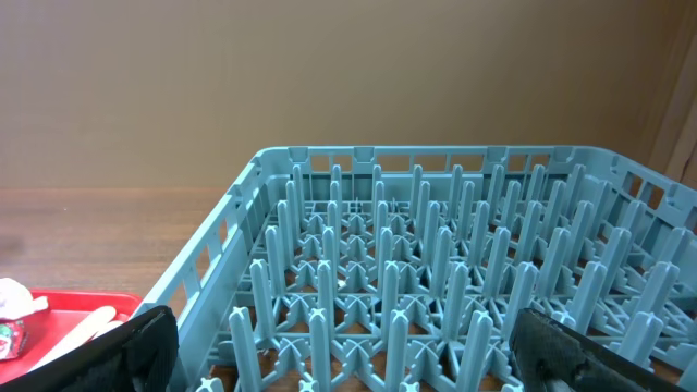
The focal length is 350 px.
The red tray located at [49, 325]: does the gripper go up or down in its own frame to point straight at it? down
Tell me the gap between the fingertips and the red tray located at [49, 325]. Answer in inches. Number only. 15.1
